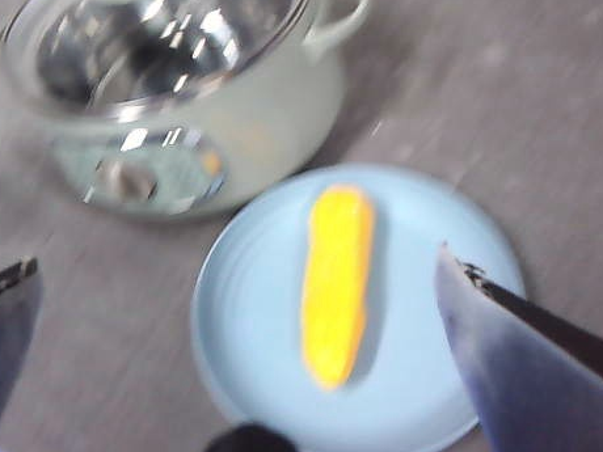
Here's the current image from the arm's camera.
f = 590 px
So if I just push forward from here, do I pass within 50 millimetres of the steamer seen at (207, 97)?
Yes

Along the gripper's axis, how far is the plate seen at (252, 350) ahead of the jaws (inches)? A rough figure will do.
The plate seen at (252, 350): 8 inches.

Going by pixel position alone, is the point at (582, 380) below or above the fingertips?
The point at (582, 380) appears below the fingertips in the photo.

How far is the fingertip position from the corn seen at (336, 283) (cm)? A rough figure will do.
Something like 24 centimetres.

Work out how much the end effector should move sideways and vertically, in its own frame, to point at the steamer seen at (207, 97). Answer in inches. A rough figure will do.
Shift 1 inch to the left and 1 inch down.

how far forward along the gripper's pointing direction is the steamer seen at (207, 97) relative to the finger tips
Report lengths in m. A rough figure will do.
About 0.24 metres along the axis.

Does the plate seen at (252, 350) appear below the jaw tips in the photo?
Yes.

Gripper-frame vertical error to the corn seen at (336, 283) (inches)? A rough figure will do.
The up/down offset of the corn seen at (336, 283) from the tool axis, in the tool frame, is 5 inches down.

